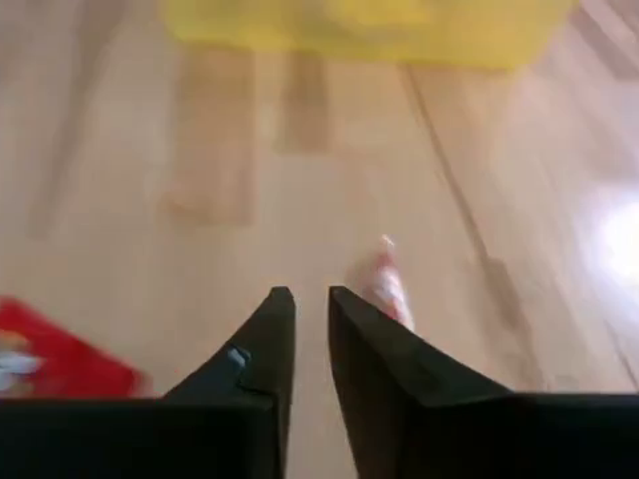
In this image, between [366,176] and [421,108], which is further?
[421,108]

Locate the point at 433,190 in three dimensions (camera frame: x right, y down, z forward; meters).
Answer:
(0.056, -0.024, 0.223)

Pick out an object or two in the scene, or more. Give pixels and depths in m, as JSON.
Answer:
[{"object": "small pinkish roll", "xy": [389, 288], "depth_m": 0.185}]

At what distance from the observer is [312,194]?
0.210 m

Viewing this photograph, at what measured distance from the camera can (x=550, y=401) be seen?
0.039 meters

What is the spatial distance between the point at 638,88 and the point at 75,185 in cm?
35.9

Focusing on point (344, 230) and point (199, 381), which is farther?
point (344, 230)

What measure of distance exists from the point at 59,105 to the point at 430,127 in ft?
0.677

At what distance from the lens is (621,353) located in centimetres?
18.4

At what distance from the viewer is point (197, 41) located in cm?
26.1

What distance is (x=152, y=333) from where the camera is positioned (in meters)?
0.156

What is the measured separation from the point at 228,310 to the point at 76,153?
115mm

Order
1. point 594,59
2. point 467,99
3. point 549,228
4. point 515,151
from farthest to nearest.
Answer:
point 594,59
point 467,99
point 515,151
point 549,228

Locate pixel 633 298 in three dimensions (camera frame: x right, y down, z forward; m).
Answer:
(0.136, 0.026, 0.202)

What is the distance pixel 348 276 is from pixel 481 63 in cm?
18.6

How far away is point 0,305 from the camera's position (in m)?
0.152

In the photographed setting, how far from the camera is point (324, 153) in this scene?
228mm

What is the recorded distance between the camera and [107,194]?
0.190m
